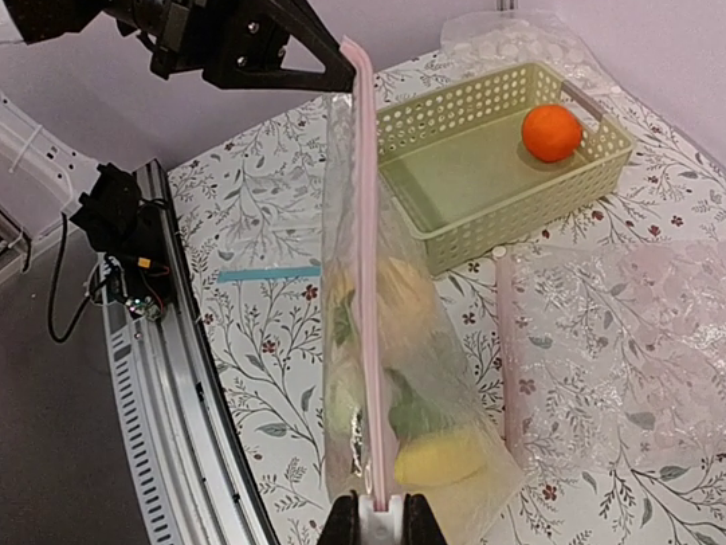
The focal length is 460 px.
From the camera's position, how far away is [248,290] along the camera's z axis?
0.533 m

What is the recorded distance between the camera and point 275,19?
21.6 cm

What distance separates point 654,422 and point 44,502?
0.690 m

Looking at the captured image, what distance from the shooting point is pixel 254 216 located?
59.9 centimetres

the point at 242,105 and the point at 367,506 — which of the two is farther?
the point at 242,105

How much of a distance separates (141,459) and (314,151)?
47.1 cm

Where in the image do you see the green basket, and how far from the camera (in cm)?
[460, 173], 56.4 cm

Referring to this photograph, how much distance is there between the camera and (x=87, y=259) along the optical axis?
0.627 metres

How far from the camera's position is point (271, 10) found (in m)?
0.213

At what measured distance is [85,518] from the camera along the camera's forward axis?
0.406m

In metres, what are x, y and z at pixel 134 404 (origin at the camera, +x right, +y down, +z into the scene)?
(-0.268, 0.153, 0.476)

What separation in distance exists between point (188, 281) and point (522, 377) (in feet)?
1.390

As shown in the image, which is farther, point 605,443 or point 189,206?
point 189,206

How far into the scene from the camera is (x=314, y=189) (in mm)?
603

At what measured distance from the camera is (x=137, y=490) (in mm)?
418

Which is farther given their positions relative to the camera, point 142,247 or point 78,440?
point 142,247

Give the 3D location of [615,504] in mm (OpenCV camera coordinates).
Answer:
(224, 206, 329)

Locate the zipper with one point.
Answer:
[369,294]

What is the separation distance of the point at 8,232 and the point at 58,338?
0.873ft
